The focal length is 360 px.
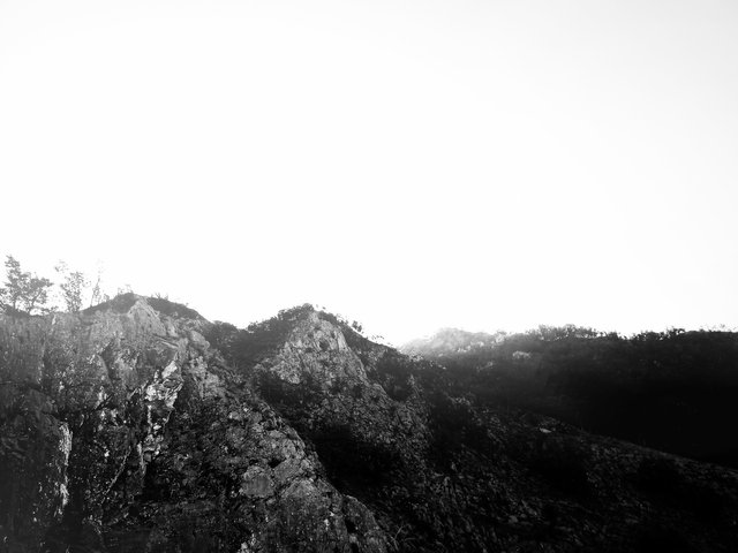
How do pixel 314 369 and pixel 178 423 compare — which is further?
pixel 314 369

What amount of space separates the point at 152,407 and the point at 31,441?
4.24 m

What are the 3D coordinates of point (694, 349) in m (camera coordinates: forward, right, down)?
(26.25, 23.78, 5.35)

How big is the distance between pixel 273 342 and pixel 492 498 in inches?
632

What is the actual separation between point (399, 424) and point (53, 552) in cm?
1573

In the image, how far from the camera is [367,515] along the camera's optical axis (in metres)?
14.6

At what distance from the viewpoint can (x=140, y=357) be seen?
18.9 m

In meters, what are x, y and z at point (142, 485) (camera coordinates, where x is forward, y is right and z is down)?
(14.33, -9.03, 8.34)

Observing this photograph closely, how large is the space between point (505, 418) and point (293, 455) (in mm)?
14984

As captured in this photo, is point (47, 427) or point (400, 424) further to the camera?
point (400, 424)

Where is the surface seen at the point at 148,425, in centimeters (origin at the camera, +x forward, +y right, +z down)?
(1619, -994, 672)

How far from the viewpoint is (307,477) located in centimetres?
1511

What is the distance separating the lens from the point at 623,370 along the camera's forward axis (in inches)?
1020

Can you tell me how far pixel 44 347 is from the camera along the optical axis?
17859 millimetres

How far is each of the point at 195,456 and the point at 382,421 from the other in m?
10.2

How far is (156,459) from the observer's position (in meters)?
15.2

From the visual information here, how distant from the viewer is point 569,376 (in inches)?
1086

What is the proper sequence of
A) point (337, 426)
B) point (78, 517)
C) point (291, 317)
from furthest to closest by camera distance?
point (291, 317) → point (337, 426) → point (78, 517)

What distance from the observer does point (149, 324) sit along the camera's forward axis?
69.6 ft

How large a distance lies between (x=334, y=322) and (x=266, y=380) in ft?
28.7

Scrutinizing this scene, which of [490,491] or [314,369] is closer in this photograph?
[490,491]

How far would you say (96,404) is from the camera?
16.3m

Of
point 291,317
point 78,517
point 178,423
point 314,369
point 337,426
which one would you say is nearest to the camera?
point 78,517
